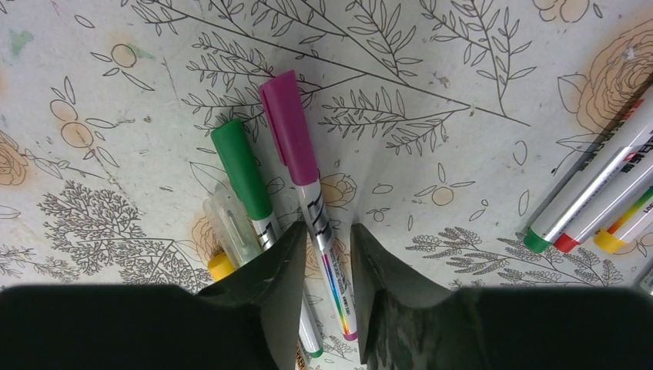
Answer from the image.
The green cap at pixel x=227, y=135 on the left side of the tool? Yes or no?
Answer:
yes
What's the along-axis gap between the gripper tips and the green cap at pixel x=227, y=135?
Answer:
around 0.3 in
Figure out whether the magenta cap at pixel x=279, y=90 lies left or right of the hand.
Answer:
left
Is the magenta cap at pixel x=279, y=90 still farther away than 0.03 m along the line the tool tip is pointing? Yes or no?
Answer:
no
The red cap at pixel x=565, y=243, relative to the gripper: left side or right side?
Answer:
right
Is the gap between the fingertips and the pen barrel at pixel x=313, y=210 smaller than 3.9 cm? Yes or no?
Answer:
yes
